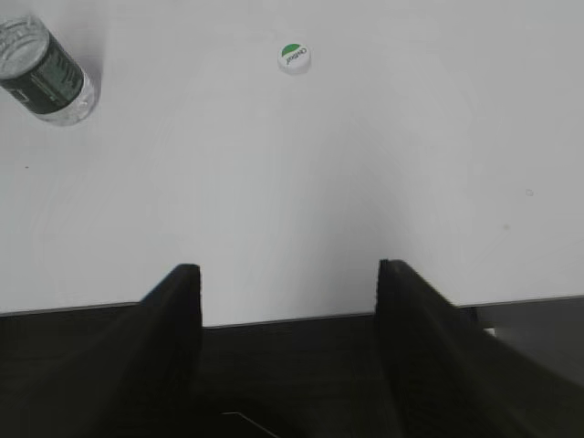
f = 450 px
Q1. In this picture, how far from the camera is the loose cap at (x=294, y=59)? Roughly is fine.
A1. 42 cm.

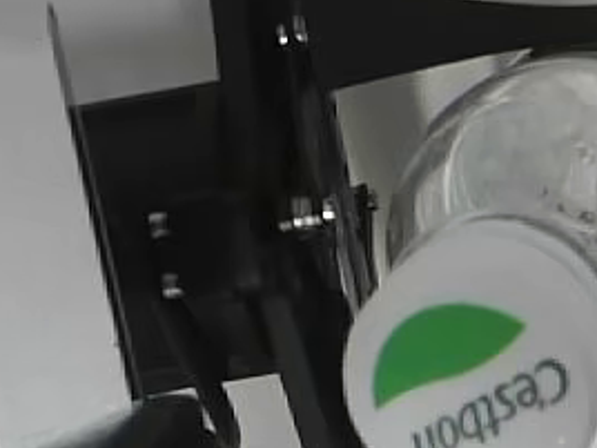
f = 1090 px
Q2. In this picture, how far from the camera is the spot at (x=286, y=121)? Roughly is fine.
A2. 21 cm.

